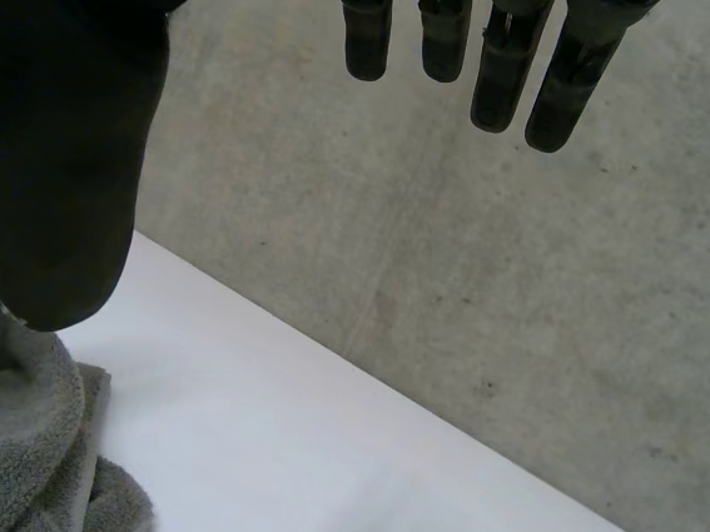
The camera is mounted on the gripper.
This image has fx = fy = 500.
[INFO] nearer the camera, the point at (453, 145) or the point at (142, 498): the point at (142, 498)
[INFO] less depth (the point at (610, 130) vs the point at (253, 437)): the point at (253, 437)
[INFO] spatial distance the point at (610, 130) to the point at (253, 437): 53.8 centimetres
[INFO] camera depth of the point at (164, 443): 44.4 centimetres
[INFO] the point at (360, 309) camera range: 75.3 centimetres
[INFO] the point at (654, 511) camera depth: 59.3 centimetres
